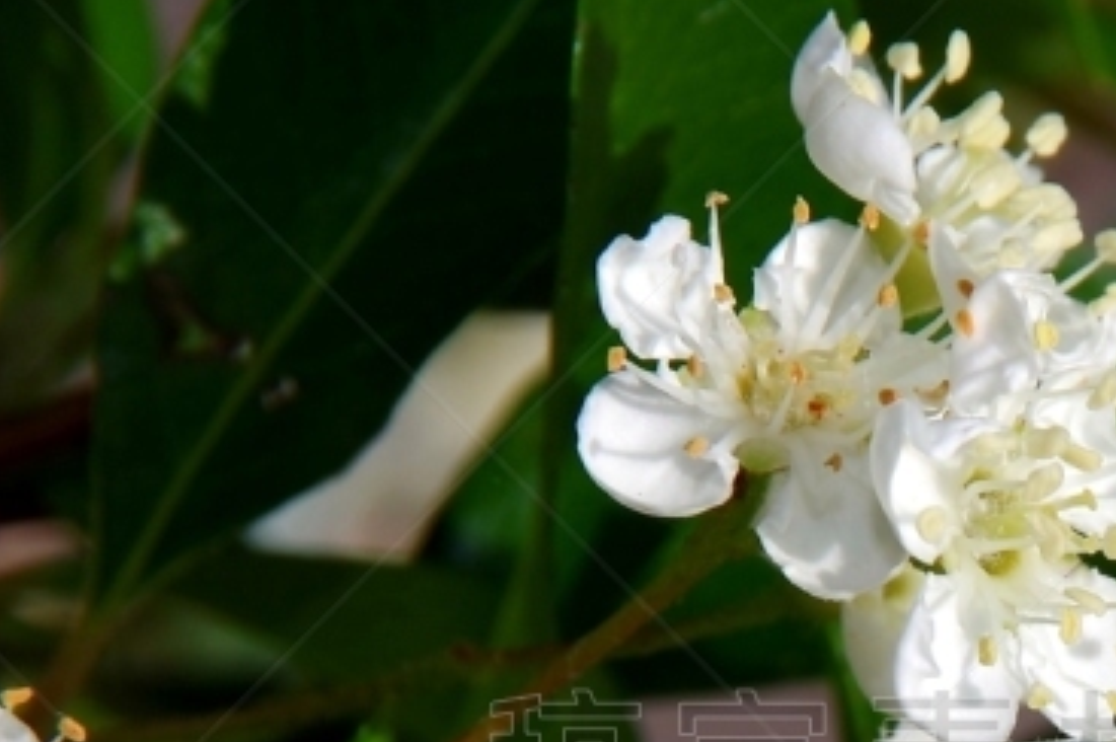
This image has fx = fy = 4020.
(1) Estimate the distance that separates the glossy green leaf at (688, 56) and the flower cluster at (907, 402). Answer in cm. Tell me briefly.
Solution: About 1.4 cm apart.
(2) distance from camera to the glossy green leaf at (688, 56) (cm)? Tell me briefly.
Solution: It's roughly 10.4 cm from the lens.
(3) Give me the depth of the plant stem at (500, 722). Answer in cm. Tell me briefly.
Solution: Approximately 10.0 cm.
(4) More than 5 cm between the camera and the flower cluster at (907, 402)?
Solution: yes
